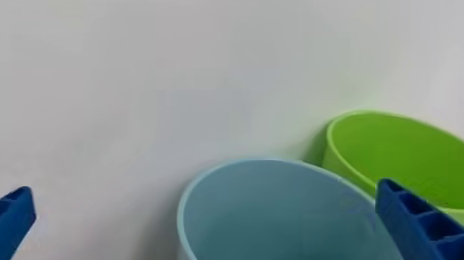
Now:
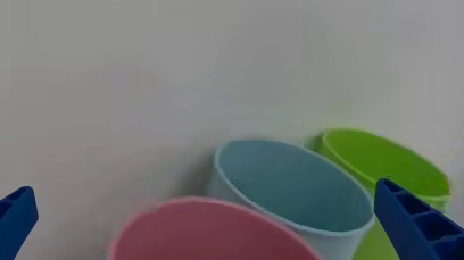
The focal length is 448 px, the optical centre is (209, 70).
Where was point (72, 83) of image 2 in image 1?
out of view
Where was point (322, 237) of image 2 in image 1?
out of view
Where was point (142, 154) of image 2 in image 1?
[77, 221]
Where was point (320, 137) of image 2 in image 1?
[324, 134]
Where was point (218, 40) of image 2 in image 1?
[154, 50]
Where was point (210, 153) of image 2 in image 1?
[177, 192]
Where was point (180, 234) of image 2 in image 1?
out of view
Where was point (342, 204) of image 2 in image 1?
[360, 235]
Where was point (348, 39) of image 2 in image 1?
[343, 5]
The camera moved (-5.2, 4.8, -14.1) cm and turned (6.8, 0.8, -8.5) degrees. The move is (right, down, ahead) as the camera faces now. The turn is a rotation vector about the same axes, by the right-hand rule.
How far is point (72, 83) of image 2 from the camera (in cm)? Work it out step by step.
In image 1: out of view, so can't triangulate
Depth by eye ≈ 38.0 cm
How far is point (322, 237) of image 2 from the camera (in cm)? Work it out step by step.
In image 1: out of view, so can't triangulate
Depth by eye ≈ 37.2 cm
